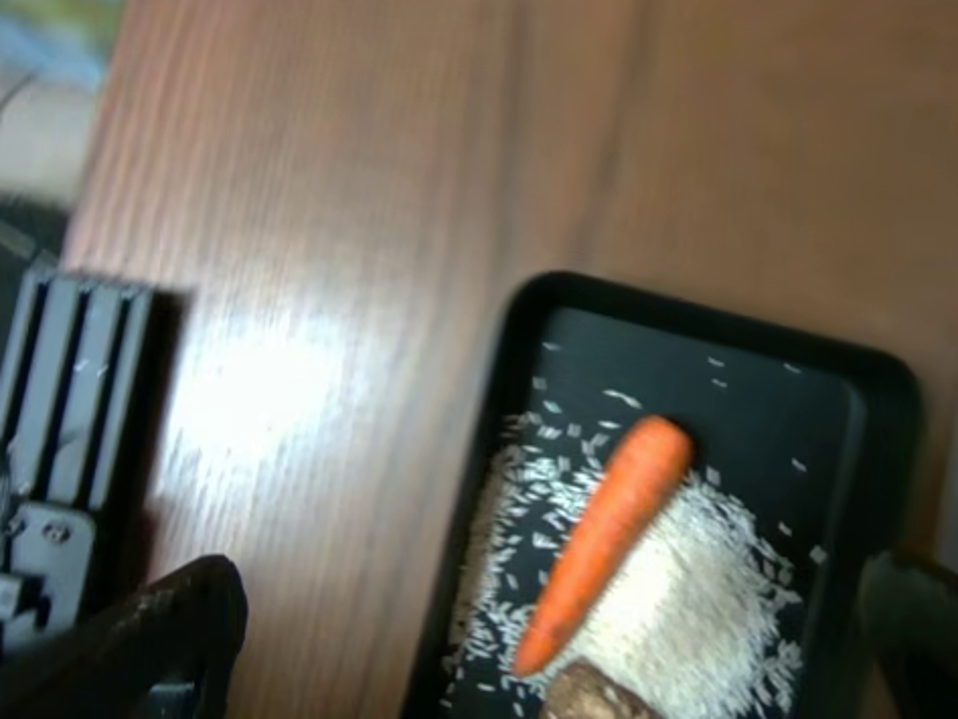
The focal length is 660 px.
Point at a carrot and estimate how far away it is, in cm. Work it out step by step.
Pixel: (655, 452)
Opposite edges: (541, 668), (670, 423)
Apparent size = sqrt((670 - 541)^2 + (668 - 423)^2) = 277 px
True size ≈ 12.7 cm
Distance from the camera = focal length * true size / apparent size = 660 * 12.7 / 277 = 30.3 cm
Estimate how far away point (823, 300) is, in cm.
32.2
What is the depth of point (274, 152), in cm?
32.3
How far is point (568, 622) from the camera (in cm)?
29.7
